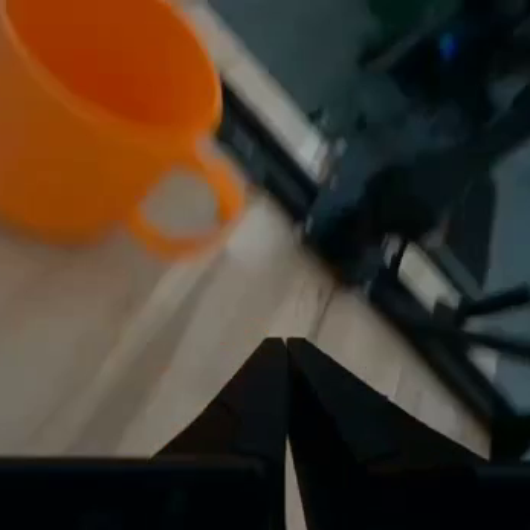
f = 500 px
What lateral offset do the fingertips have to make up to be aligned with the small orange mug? Left: 8.7cm
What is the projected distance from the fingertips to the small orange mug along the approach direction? 13.3cm
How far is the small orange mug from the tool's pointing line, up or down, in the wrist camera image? Up: 7.6cm
